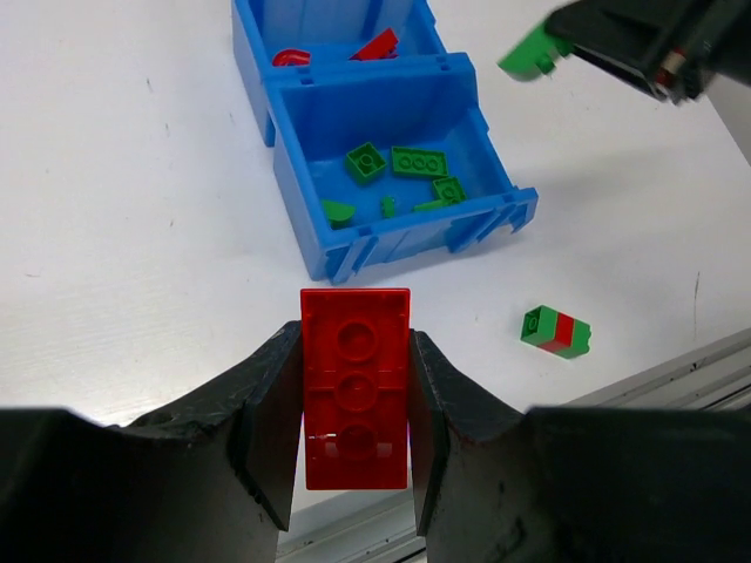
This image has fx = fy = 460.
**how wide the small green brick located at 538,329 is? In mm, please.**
roughly 33mm

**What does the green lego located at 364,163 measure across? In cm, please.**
roughly 3.9cm

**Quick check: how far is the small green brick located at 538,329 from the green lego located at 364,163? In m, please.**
roughly 0.244m

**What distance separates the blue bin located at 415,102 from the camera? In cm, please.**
roughly 44.9cm

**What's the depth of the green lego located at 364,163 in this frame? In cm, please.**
roughly 48.6cm

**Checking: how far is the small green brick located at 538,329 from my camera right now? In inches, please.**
roughly 17.8in

